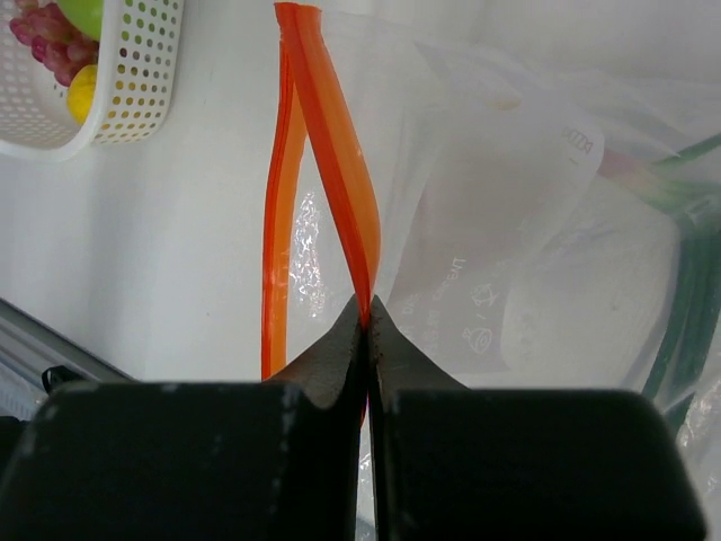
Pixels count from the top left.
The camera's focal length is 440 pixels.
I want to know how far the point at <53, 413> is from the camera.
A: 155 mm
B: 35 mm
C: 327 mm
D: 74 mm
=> B
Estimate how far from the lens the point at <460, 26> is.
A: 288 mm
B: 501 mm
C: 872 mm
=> A
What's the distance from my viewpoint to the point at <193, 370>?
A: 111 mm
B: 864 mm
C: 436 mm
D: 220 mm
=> C
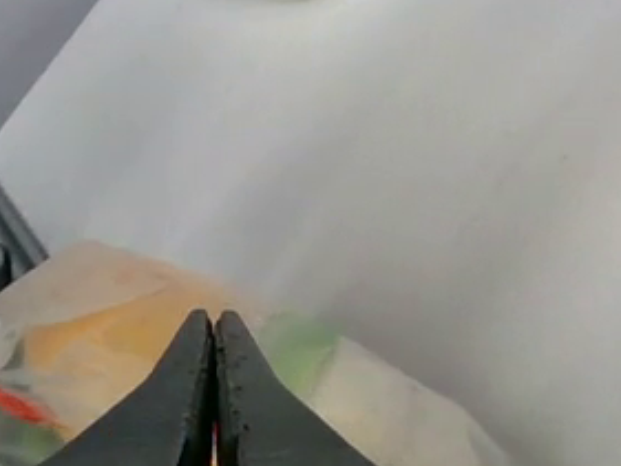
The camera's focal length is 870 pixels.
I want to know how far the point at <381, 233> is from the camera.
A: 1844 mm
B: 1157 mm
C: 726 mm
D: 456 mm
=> D
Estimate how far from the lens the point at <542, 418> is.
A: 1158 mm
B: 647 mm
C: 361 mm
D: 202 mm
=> C
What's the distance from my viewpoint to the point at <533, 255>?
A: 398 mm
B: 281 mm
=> A
